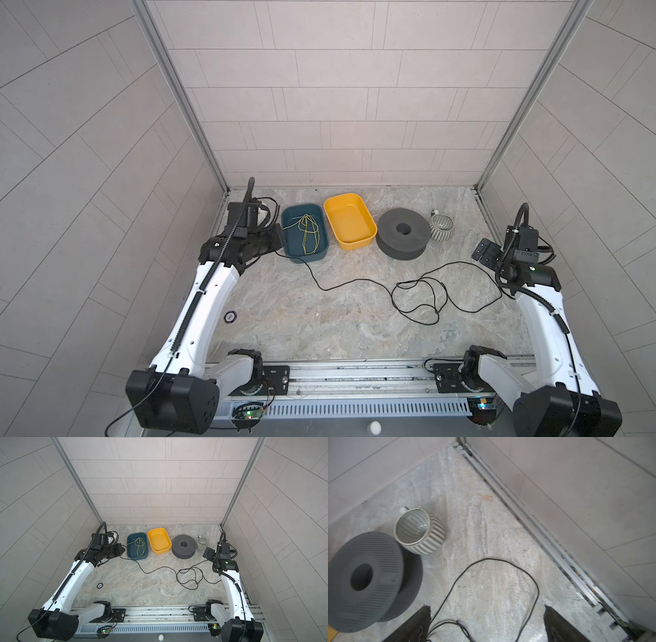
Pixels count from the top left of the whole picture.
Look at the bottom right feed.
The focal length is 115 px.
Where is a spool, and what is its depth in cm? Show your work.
Position in the image: (381, 561)
Opposite edges: (375, 531), (375, 622)
Apparent span = 622 - 531 = 91 px
Actual span ≈ 18.7 cm
Depth = focal length · actual span / apparent span = 115 · 18.7 / 91 = 23.6 cm
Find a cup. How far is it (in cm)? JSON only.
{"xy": [427, 536], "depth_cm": 24.9}
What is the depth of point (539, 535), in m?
0.309
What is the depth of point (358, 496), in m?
0.403
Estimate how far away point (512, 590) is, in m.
0.269
